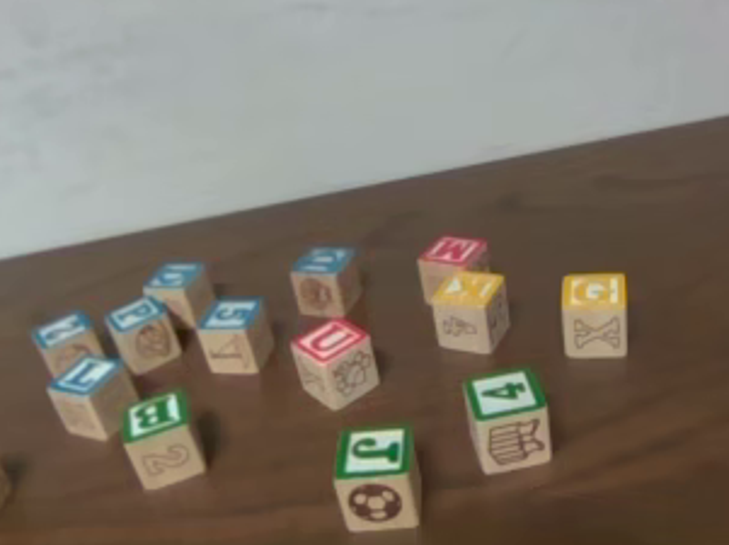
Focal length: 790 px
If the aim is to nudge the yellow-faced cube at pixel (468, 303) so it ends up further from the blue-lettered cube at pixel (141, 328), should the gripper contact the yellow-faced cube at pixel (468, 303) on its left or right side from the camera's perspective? left
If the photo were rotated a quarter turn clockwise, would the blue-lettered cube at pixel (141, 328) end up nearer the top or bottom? top
